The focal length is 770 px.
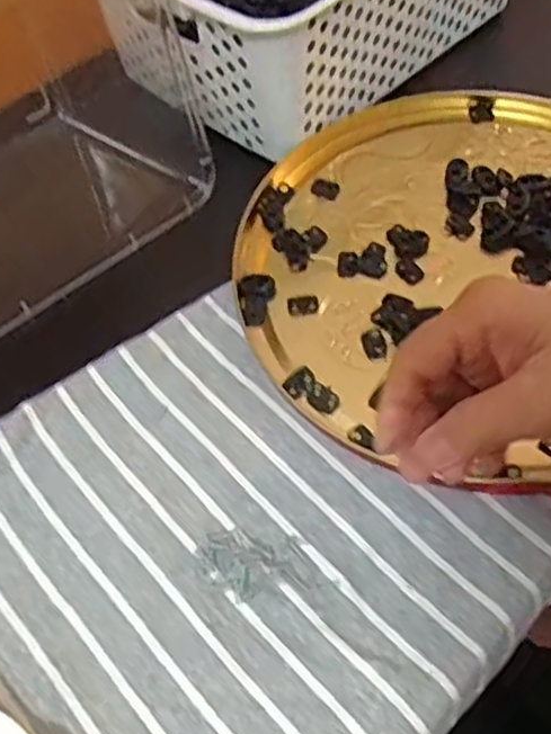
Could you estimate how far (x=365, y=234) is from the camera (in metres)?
0.476

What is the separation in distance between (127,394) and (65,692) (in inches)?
6.03

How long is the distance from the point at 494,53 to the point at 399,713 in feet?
1.705

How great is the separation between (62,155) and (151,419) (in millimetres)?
265

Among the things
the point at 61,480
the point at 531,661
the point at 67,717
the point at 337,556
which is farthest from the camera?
the point at 531,661

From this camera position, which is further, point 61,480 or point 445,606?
point 61,480

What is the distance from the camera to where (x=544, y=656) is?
487 millimetres

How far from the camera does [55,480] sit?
399 mm

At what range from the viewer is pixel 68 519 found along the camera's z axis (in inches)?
15.15

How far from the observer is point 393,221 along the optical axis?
47.9 cm

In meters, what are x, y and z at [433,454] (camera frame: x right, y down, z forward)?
(0.065, 0.036, 0.315)

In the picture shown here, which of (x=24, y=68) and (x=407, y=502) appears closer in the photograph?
(x=407, y=502)

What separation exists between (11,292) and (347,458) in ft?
1.095

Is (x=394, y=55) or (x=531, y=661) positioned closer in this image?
(x=531, y=661)

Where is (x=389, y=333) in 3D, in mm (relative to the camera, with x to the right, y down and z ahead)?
(64, -18, 427)

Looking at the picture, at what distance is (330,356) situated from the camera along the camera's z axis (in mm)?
427

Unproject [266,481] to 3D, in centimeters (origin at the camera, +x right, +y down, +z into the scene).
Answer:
(-0.4, 5.7, 38.8)

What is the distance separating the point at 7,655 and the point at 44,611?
23mm

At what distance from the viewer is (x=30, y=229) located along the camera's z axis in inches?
23.40

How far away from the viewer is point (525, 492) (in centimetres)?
36.5

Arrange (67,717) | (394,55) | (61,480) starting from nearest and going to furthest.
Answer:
1. (67,717)
2. (61,480)
3. (394,55)

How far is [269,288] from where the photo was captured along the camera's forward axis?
45.5cm

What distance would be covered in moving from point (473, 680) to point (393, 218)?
0.275m
